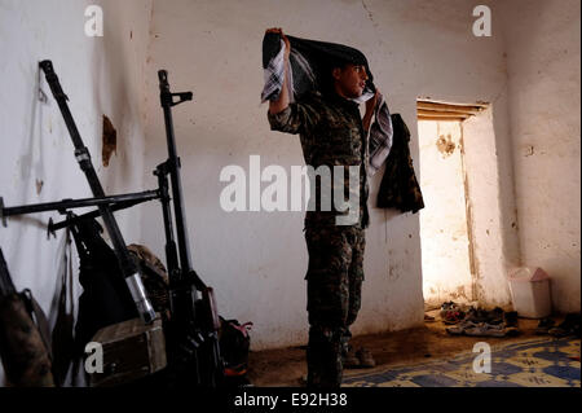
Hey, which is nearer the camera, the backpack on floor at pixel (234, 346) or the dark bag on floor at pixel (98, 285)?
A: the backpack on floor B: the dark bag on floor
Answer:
B: the dark bag on floor
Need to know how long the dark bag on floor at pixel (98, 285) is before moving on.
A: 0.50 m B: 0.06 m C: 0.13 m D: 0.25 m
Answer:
A: 0.50 m
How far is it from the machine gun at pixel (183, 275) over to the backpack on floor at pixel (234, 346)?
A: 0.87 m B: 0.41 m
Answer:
A: 0.87 m
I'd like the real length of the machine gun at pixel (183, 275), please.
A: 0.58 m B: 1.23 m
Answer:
B: 1.23 m
